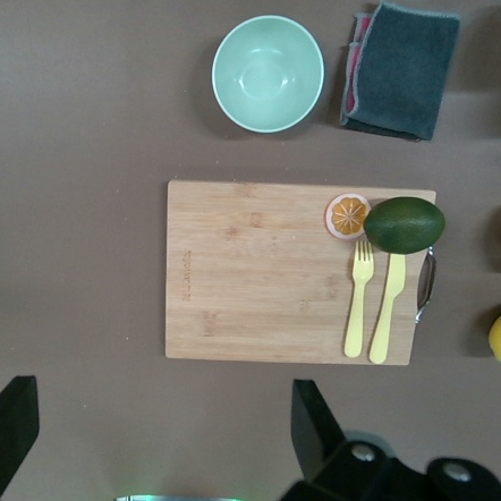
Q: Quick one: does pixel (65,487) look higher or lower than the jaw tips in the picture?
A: Lower.
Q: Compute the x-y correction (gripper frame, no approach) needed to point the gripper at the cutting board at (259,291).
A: 9.3 cm right, 6.5 cm down.
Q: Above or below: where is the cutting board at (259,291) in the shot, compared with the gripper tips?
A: Above.
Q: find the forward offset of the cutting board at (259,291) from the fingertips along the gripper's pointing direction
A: 39.6 cm.
